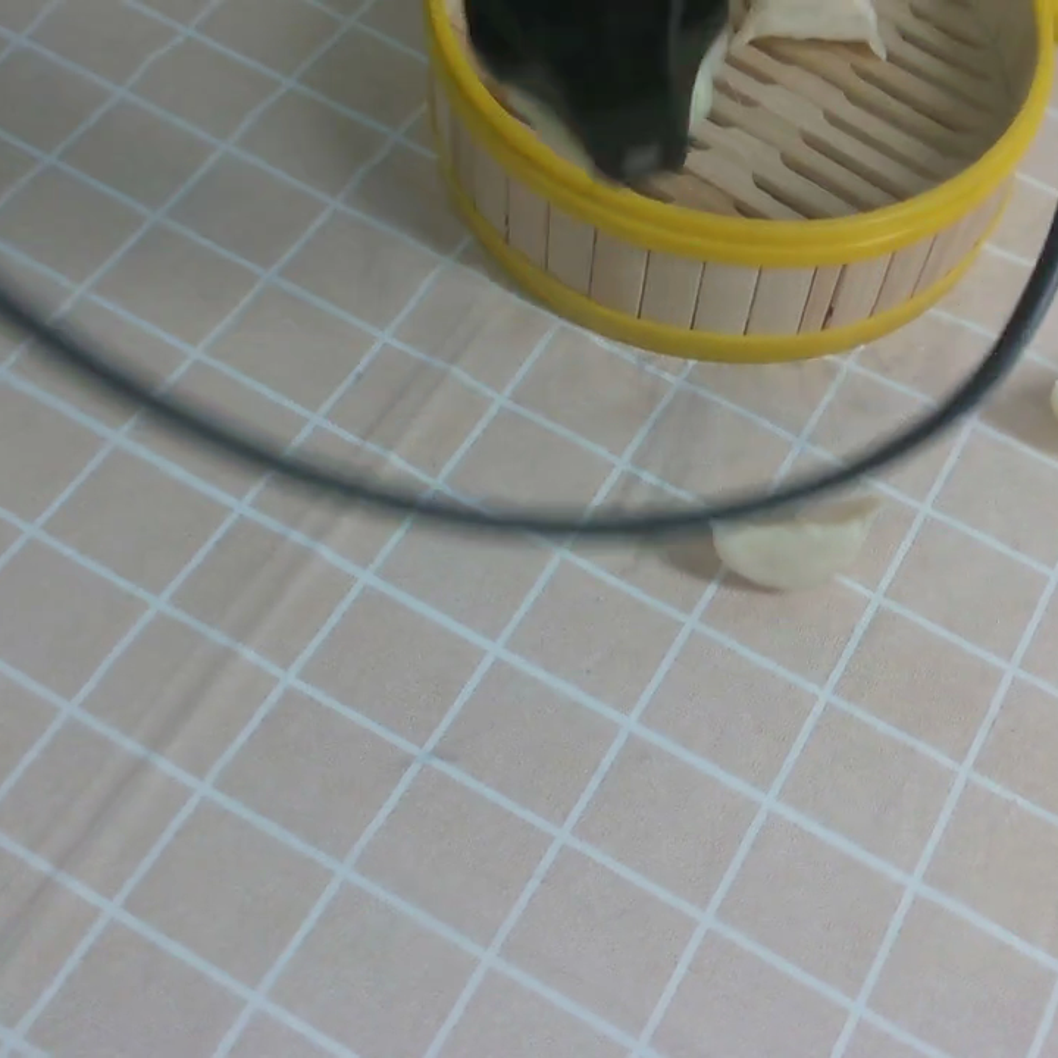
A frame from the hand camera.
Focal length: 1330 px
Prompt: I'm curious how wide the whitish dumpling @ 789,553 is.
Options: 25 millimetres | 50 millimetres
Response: 25 millimetres

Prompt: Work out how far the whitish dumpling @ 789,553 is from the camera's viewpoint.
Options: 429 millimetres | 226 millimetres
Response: 429 millimetres

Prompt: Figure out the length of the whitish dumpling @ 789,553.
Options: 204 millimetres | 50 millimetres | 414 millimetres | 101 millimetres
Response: 50 millimetres

